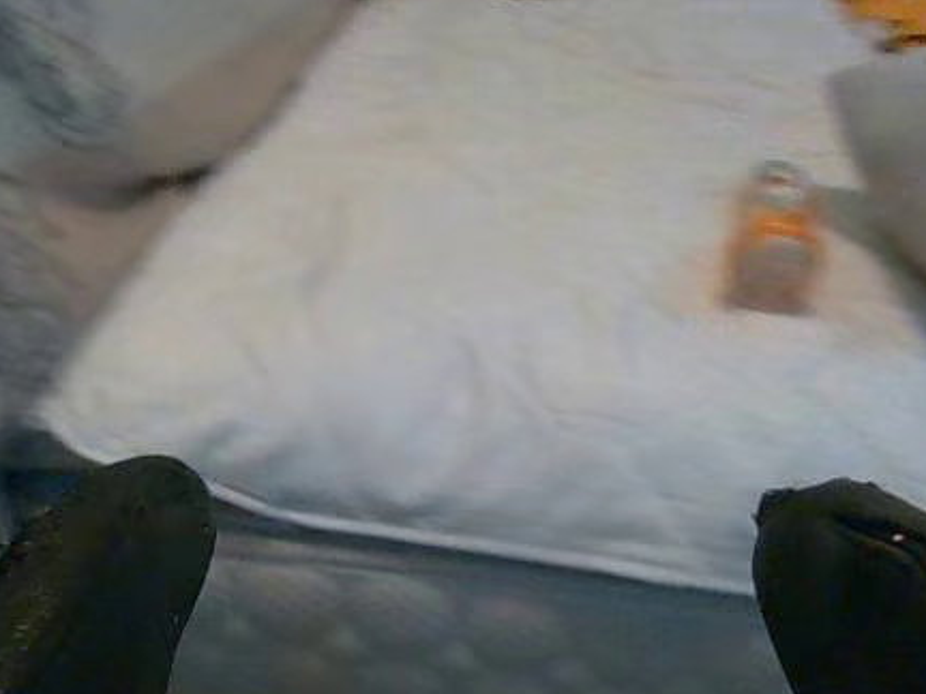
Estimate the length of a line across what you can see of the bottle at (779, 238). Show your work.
True span ≈ 5.3 cm
Edge pixels: (735, 230), (821, 247)
Span in the image = sqrt((821 - 735)^2 + (247 - 230)^2) = 88 px
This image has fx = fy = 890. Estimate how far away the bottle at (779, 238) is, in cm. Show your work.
Distance from the camera = focal length * true span / span in the image = 890 * 5.3 / 88 = 53.6 cm
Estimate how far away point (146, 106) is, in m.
0.671
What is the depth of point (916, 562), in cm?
7.4
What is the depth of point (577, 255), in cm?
63.3
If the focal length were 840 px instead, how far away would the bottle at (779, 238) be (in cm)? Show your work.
Distance from the camera = focal length * true span / span in the image = 840 * 5.3 / 88 = 50.6 cm
